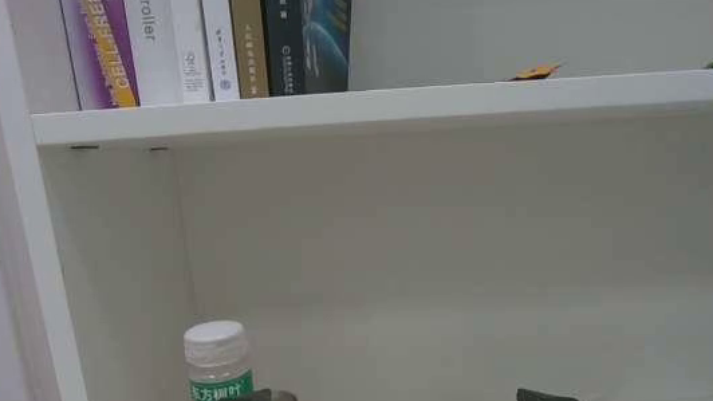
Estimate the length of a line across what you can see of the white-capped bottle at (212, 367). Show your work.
Real size ≈ 3.8 cm
Edge pixels: (187, 372), (248, 362)
Apparent size = √((248 − 187)² + (372 − 362)²) = 62 px
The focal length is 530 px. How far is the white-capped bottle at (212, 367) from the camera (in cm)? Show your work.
Depth = focal length × real size ÷ apparent size = 530 × 3.8 ÷ 62 = 32.5 cm
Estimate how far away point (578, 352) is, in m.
0.604
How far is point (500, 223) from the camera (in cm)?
57.0
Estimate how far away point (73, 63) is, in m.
0.360
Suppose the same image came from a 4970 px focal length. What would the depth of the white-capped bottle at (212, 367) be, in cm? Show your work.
Depth = focal length × real size ÷ apparent size = 4970 × 3.8 ÷ 62 = 304.6 cm
